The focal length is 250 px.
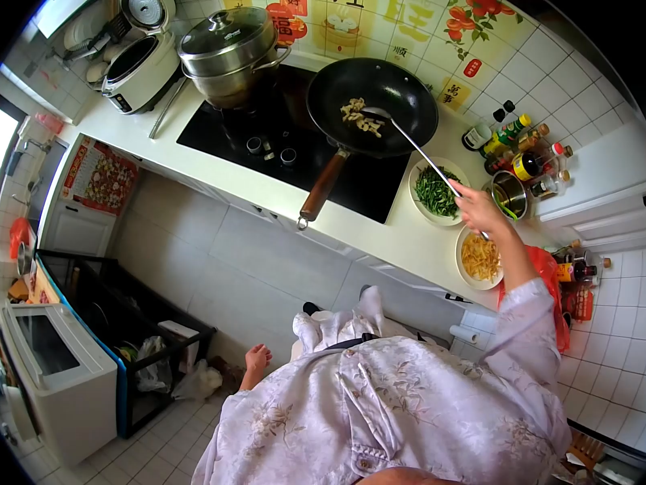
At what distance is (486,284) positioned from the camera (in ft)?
1.976

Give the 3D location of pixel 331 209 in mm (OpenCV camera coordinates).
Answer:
(23, -86, 642)

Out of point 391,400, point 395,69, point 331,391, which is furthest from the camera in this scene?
point 395,69

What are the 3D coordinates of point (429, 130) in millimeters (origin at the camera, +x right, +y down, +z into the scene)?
(281, -305, 574)

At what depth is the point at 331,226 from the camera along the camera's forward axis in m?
0.656

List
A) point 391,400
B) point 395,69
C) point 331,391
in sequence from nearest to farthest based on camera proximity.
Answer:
point 391,400
point 331,391
point 395,69

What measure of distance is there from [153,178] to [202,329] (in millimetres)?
990

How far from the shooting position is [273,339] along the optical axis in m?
1.316

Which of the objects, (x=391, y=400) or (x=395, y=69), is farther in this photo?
(x=395, y=69)

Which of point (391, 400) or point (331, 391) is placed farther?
point (331, 391)

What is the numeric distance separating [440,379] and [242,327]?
1293 millimetres

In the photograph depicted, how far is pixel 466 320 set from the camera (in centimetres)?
121.1

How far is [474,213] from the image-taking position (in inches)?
14.18

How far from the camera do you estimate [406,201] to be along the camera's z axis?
2.047 ft

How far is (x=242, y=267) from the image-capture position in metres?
1.333

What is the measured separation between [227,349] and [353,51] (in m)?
1.531

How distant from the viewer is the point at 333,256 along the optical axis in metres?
1.295

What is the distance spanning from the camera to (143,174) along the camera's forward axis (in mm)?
1265

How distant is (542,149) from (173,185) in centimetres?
176.0

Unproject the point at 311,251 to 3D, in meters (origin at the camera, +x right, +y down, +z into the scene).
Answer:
(-0.060, 0.047, 1.296)

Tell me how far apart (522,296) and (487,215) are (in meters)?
0.144

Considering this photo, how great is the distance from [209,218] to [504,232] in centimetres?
140.5
